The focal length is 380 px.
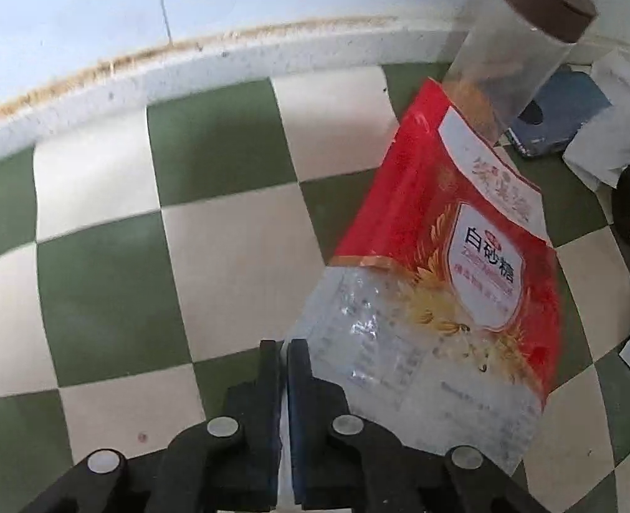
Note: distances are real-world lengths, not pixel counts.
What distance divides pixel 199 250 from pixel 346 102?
0.16m

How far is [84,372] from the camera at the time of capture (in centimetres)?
19.0

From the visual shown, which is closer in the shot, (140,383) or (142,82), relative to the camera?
(140,383)

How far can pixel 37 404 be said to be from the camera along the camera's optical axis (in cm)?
17.7

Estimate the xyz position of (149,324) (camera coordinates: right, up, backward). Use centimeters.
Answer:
(-9.6, -4.1, -20.7)

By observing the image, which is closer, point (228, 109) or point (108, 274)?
point (108, 274)

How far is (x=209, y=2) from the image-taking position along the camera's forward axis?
0.687 feet

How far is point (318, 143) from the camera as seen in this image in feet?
0.88

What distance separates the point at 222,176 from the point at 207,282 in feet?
0.25

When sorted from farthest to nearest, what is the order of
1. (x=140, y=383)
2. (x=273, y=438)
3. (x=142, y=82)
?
(x=142, y=82)
(x=140, y=383)
(x=273, y=438)

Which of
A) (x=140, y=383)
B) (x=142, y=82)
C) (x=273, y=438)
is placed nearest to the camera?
(x=273, y=438)

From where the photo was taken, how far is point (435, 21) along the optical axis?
0.28 m

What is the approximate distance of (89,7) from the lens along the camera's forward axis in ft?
0.56

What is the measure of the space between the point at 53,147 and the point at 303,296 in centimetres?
22.6

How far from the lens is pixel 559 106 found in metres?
0.29

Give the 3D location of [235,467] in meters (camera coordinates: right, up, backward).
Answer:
(-0.016, -0.044, -0.070)

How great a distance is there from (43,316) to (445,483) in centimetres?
24.1

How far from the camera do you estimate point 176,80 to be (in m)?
0.25

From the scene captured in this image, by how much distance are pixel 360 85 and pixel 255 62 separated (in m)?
0.09

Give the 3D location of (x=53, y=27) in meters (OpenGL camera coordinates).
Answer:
(-0.165, 0.149, -0.170)

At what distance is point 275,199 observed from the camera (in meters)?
0.25

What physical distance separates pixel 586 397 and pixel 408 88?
0.29m
